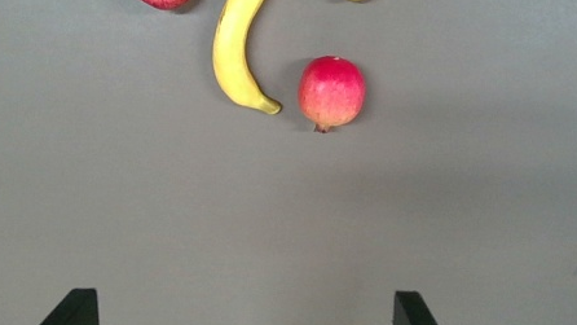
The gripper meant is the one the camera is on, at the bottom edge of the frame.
[request] sideways + vertical offset from gripper axis to the red round fruit at (331, 86)
No need to be exact.
[reply] To face the red round fruit at (331, 86) head-on, the hand should translate 0.07 m to the right and 0.07 m up.
[request] how much sideways and how much vertical for the gripper to target the banana at (237, 82)
No need to be exact.
[reply] The horizontal and vertical correction to target the banana at (237, 82) is 0.04 m to the left and 0.08 m up.
[request] How far should I advance the hand so its fingertips are level with the red round fruit at (331, 86)? No need to be exact.
[reply] The forward offset of the red round fruit at (331, 86) from the gripper's fingertips along the gripper's axis is 0.39 m.
[request] tcp to the banana at (237, 82) along the approach axis, how far
No need to be exact.
[reply] The remaining forward travel before the fingers are even with the banana at (237, 82) is 0.43 m.
